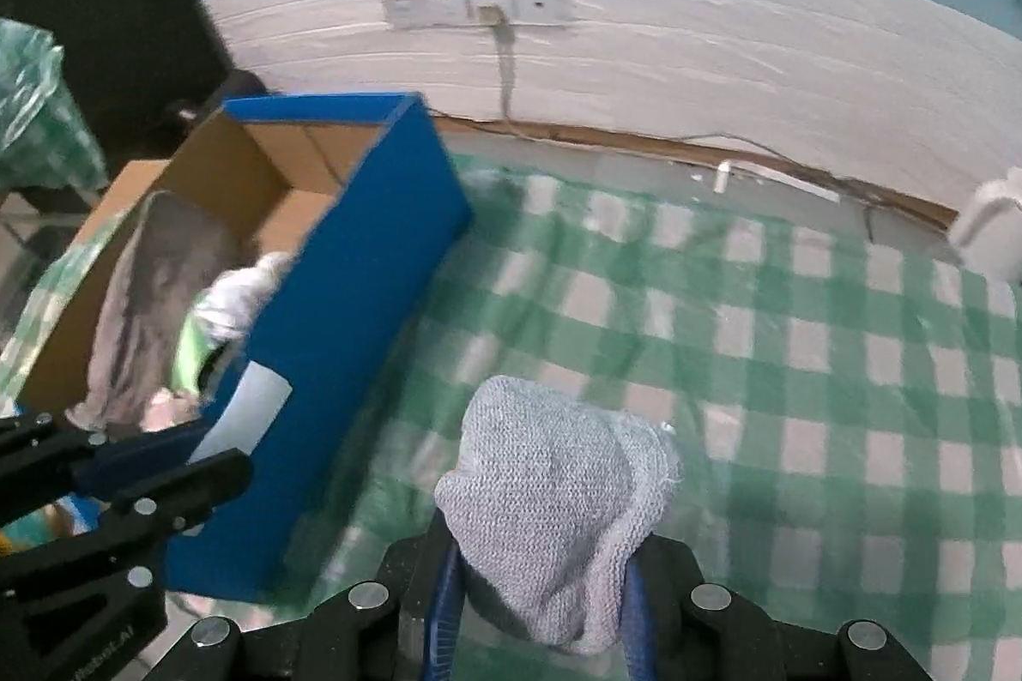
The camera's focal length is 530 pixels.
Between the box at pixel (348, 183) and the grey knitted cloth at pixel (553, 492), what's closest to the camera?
The grey knitted cloth
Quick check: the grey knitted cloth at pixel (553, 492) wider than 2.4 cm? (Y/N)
Y
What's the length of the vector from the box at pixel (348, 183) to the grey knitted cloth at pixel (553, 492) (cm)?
21.7 cm
